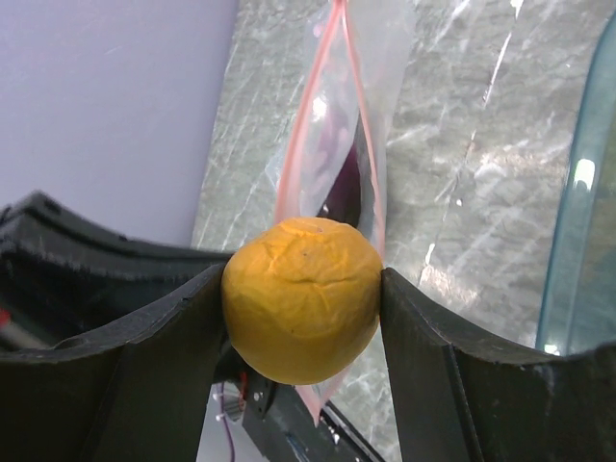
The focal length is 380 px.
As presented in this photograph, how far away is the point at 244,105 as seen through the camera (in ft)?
2.00

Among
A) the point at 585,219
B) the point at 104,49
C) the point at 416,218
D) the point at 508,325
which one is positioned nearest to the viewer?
the point at 585,219

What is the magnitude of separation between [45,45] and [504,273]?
670mm

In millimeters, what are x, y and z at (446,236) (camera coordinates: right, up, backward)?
(113, -6, -326)

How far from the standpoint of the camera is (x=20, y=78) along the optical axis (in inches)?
21.33

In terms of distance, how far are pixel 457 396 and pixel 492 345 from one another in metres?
0.01

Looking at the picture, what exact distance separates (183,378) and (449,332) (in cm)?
7.0

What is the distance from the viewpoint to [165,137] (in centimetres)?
68.4

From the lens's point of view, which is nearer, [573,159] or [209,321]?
[209,321]

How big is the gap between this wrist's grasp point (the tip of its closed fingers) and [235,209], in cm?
48.7

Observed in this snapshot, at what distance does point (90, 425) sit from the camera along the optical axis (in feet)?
0.21

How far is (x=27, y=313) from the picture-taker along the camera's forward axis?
5.03 inches

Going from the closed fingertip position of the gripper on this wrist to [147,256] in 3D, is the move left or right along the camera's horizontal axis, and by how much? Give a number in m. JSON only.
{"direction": "left", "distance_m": 0.070}

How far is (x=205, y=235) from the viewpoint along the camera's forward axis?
69.9 cm

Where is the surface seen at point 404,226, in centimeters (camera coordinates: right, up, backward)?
(8.5, 0.2, -35.9)

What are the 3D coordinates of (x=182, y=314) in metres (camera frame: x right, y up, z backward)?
(-0.035, -0.023, -0.100)

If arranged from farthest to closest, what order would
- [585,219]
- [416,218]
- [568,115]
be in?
[416,218] → [568,115] → [585,219]

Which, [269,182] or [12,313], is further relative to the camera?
[269,182]

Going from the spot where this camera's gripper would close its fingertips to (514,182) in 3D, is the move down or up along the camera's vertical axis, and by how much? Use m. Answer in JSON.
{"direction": "up", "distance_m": 0.054}

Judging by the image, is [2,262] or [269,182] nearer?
[2,262]

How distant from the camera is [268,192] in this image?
544 millimetres

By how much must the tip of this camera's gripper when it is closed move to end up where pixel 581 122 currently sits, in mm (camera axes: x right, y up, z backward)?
(139, 72, -38)

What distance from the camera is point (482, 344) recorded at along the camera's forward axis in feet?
0.25

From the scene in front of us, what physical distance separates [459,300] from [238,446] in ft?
1.46

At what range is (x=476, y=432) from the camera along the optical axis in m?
0.06

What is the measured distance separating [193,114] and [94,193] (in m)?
0.22

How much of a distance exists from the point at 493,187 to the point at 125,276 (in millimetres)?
266
